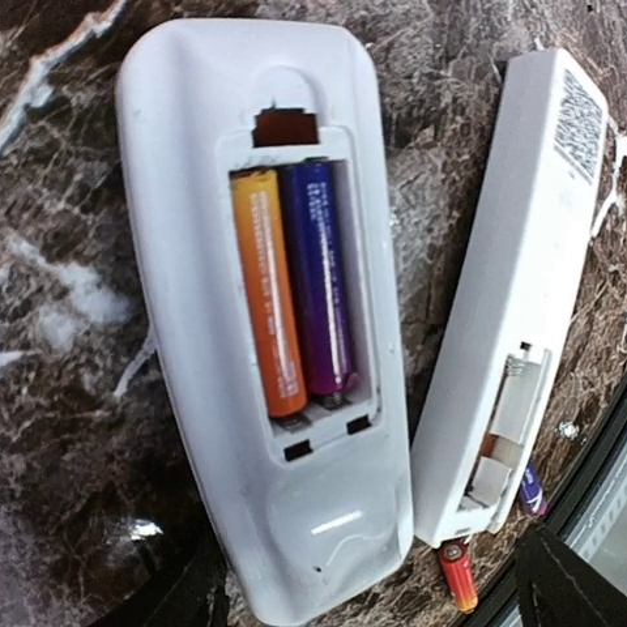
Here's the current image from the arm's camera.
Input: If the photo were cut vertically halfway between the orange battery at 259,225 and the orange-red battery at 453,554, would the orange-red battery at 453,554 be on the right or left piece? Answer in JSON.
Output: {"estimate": "right"}
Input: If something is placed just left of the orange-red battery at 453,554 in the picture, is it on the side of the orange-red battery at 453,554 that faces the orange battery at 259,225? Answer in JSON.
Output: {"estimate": "yes"}
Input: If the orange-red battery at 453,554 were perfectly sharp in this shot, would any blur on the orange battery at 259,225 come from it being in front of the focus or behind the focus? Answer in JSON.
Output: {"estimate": "in front of the focus"}
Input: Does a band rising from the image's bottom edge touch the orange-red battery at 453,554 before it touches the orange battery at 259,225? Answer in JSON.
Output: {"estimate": "yes"}
